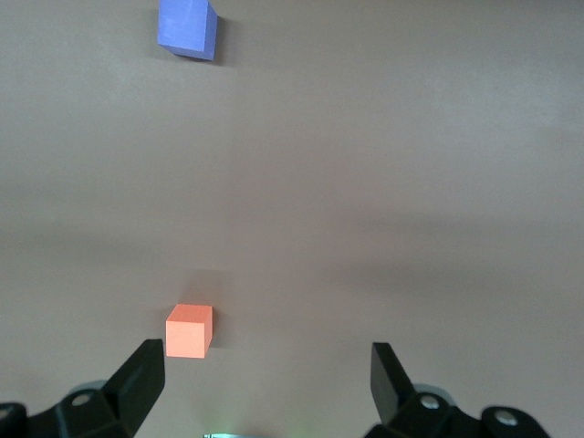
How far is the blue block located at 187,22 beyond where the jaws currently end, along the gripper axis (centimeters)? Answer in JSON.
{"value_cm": 31.2}
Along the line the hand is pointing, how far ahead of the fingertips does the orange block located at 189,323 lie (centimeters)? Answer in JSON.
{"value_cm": 36.8}
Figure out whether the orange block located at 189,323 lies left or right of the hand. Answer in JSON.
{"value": "left"}
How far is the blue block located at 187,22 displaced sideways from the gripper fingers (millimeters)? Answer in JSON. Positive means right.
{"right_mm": -121}
